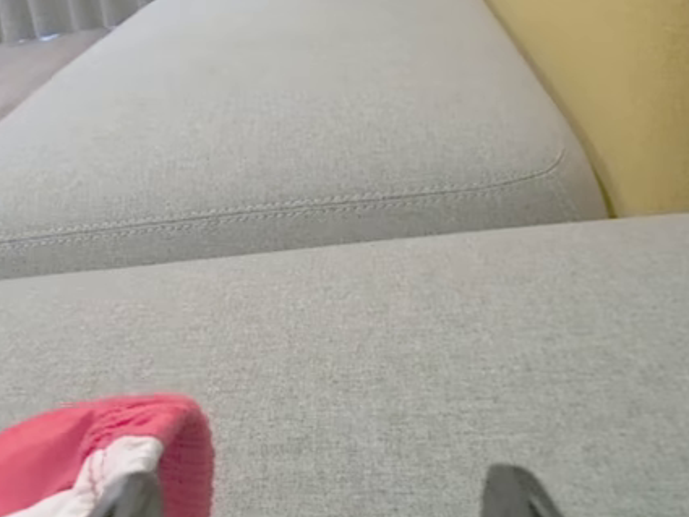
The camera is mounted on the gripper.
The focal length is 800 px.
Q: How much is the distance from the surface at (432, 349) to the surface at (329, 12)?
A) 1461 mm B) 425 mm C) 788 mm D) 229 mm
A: C
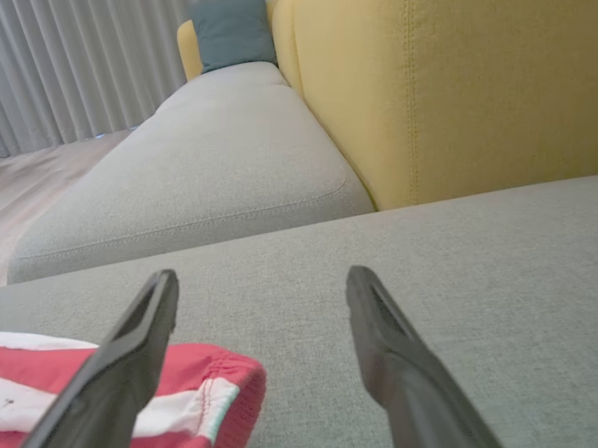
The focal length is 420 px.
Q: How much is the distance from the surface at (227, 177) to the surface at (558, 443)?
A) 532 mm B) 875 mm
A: A
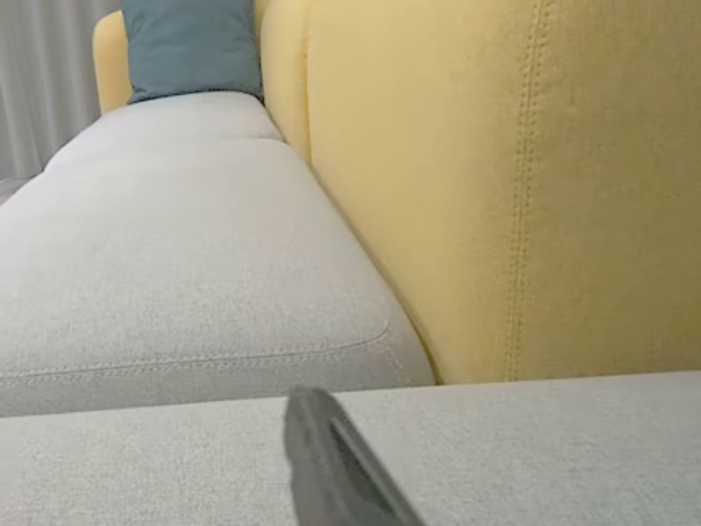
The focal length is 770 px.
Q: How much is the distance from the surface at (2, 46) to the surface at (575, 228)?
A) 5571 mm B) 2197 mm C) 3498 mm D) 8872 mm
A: C
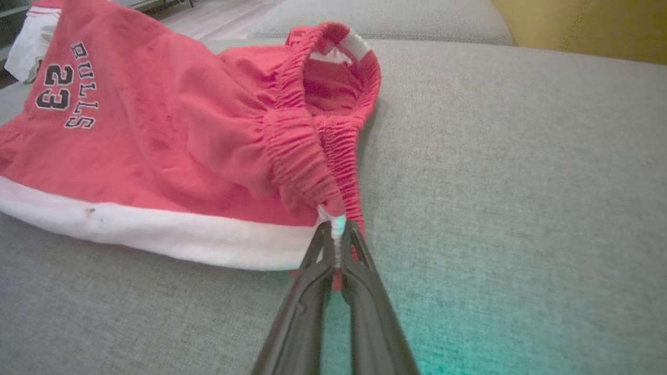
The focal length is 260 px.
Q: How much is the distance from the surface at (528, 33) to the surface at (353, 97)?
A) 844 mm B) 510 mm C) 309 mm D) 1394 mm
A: B
